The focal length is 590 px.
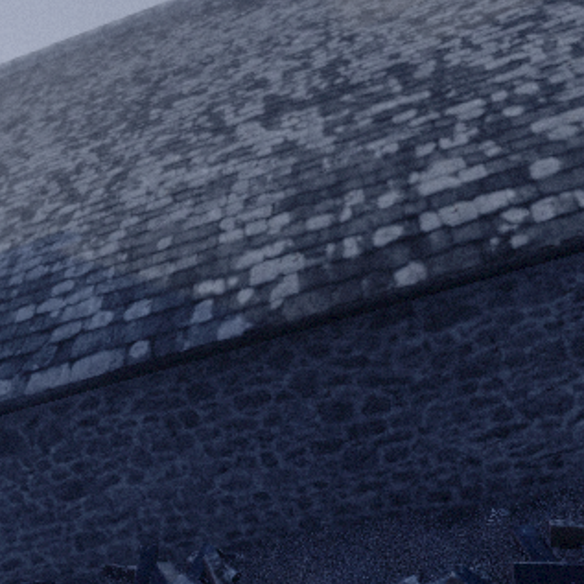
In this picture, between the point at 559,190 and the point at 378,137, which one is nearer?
the point at 559,190

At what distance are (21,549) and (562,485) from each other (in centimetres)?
657

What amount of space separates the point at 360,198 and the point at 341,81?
2.64 metres

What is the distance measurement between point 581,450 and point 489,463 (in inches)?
39.0

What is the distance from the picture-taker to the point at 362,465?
673cm

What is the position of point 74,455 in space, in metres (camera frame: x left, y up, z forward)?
(2.50, -1.91, 7.64)

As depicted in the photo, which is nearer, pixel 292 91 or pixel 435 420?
pixel 435 420

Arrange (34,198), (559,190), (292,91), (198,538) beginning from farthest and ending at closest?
(34,198), (292,91), (198,538), (559,190)

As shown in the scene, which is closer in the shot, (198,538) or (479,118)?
(479,118)

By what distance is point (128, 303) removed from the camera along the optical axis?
7.64 meters

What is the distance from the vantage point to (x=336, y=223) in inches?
273

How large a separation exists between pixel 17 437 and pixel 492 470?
5.62 metres

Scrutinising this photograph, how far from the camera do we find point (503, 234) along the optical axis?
5.84 m

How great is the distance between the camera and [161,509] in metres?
7.49

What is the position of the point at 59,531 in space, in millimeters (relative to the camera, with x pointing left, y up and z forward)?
(2731, -2869, 7910)

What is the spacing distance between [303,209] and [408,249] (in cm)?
163

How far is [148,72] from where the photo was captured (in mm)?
11371

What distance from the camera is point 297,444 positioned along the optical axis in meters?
6.88

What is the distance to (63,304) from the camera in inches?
320

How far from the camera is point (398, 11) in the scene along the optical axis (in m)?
9.37

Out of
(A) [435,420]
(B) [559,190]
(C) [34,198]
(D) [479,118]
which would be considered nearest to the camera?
(B) [559,190]

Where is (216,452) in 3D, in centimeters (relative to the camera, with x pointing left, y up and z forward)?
(81, -182, 716)

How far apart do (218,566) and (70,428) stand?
239cm
